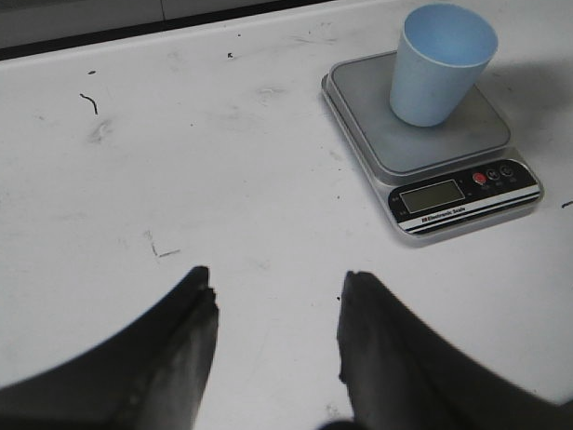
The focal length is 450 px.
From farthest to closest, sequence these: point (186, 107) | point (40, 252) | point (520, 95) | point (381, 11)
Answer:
1. point (381, 11)
2. point (520, 95)
3. point (186, 107)
4. point (40, 252)

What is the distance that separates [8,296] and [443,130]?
0.384 meters

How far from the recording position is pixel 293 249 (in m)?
0.386

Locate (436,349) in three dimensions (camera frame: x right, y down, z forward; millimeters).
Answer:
(27, 24, 84)

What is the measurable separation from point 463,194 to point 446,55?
12.2cm

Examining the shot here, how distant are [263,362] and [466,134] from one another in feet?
0.874

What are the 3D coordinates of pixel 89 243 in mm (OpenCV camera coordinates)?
(-161, 23, 378)

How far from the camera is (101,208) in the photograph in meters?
0.395

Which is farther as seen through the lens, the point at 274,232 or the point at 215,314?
the point at 274,232

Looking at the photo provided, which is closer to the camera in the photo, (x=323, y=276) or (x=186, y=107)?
(x=323, y=276)

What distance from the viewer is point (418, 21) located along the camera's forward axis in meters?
0.373

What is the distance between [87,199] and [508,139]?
0.379 m

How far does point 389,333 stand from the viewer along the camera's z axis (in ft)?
0.299

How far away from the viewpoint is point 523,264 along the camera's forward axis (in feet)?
1.283

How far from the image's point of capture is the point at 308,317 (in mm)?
357

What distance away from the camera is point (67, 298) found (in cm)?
35.4

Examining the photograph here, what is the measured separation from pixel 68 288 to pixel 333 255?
0.211 m

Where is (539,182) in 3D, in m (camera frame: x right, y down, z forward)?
(0.228, -0.029, 0.413)

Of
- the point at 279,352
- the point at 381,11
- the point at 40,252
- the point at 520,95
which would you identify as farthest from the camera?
the point at 381,11

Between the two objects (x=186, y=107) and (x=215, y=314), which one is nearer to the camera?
(x=215, y=314)

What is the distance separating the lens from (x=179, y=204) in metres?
0.402

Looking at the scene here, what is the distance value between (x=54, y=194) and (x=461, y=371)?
15.70 inches

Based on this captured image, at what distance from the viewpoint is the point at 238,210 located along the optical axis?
40.2 centimetres
